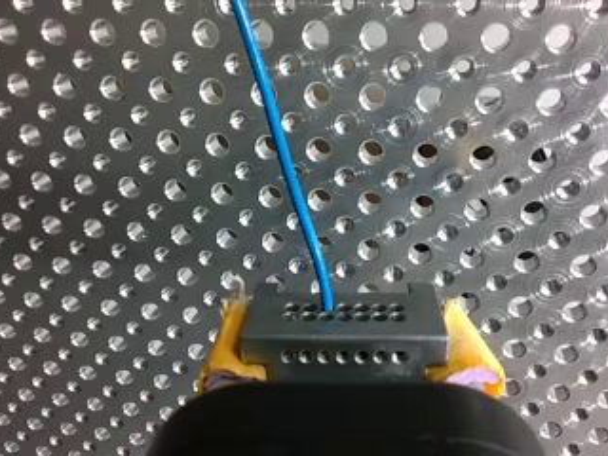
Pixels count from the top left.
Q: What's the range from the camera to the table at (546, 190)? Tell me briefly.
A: Looks like 8 inches.
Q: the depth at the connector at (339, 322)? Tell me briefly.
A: Roughly 5 inches from the viewpoint.
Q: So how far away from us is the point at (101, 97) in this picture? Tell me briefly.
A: Its depth is about 9 inches.
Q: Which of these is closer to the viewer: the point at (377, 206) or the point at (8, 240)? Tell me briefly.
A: It's the point at (377, 206).
